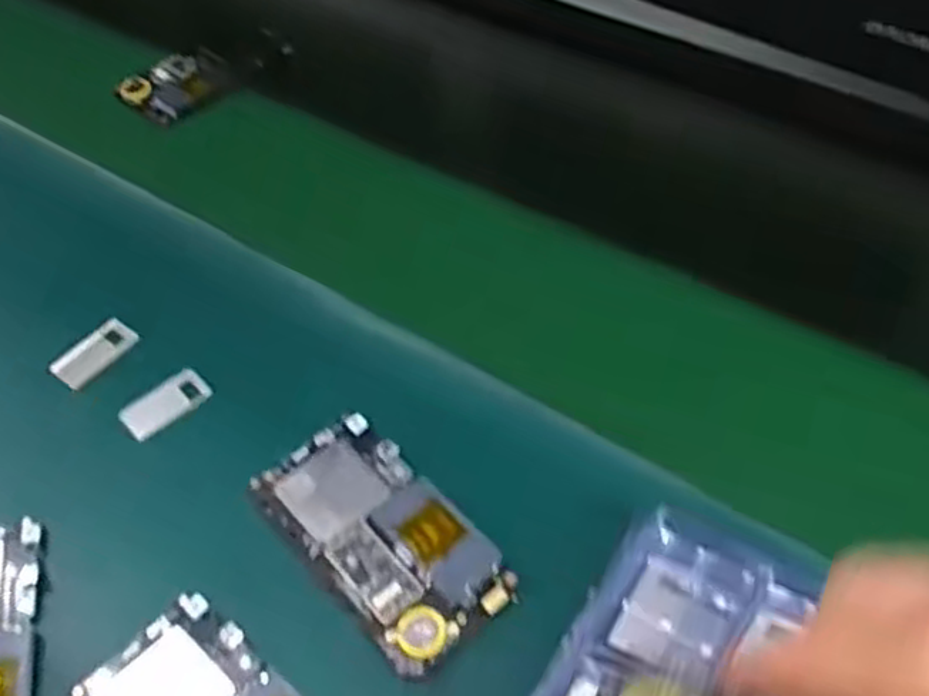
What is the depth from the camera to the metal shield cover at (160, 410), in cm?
48.4
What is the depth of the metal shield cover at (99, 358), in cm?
50.8
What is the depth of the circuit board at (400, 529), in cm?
42.5
